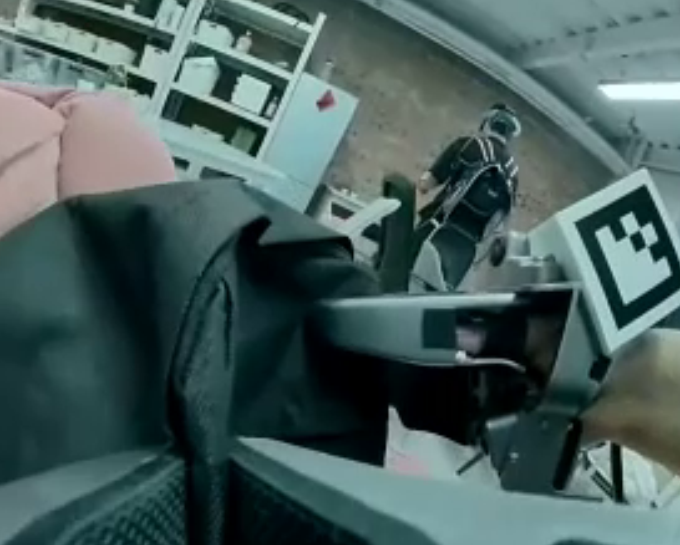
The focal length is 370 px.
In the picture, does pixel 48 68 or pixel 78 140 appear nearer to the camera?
pixel 78 140

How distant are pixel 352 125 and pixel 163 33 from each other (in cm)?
199.9

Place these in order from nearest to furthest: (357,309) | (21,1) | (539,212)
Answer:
(357,309) → (21,1) → (539,212)

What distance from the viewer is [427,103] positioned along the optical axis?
3872 mm

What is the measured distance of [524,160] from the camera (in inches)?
172.55

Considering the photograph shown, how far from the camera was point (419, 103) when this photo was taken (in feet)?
12.620

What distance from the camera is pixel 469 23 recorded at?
11.632 feet

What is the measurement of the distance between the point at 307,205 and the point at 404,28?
6.871ft

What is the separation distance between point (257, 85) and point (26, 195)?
3170 mm

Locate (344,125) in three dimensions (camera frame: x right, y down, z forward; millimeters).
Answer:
(88, -1273, 3255)

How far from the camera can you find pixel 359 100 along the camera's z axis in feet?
12.007

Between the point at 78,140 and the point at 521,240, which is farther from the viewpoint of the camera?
the point at 78,140

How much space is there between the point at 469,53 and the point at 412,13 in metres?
0.703

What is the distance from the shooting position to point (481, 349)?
0.200 metres

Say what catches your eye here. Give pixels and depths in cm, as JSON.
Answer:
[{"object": "strap", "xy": [200, 446], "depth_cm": 9.1}]

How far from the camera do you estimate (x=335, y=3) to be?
328.1 cm

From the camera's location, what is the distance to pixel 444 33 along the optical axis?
136.42 inches

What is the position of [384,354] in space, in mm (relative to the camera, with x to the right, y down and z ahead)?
(24, 42, 200)
